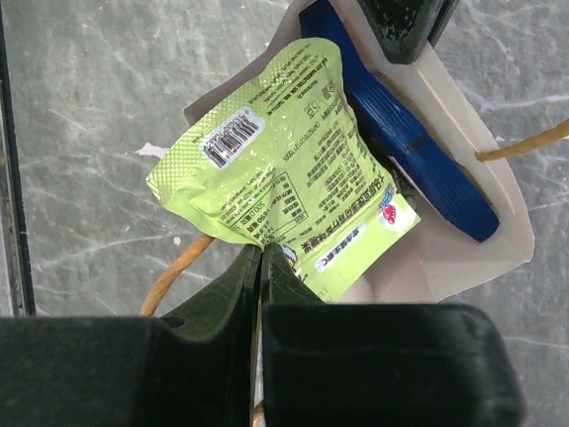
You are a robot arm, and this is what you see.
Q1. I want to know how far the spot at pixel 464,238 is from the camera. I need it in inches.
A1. Depth: 7.5in.

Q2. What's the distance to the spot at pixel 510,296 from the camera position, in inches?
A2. It's 16.4in away.

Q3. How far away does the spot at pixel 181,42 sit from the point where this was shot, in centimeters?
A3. 33.8cm.

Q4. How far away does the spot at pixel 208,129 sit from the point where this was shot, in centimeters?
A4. 13.1cm from the camera.

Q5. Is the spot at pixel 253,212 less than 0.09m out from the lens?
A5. Nope

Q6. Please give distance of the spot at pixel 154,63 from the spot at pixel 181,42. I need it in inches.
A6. Just about 1.2in.

